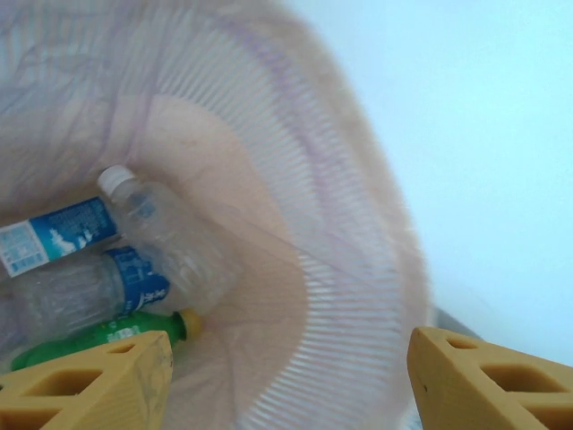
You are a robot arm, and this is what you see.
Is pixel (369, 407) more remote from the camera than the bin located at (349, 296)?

no

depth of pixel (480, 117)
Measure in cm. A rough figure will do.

approximately 32cm

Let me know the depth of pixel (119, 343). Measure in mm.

approximately 83mm

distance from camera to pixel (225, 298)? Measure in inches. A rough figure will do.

approximately 15in

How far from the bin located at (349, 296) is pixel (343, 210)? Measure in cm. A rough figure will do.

approximately 6cm

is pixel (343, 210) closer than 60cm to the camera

yes

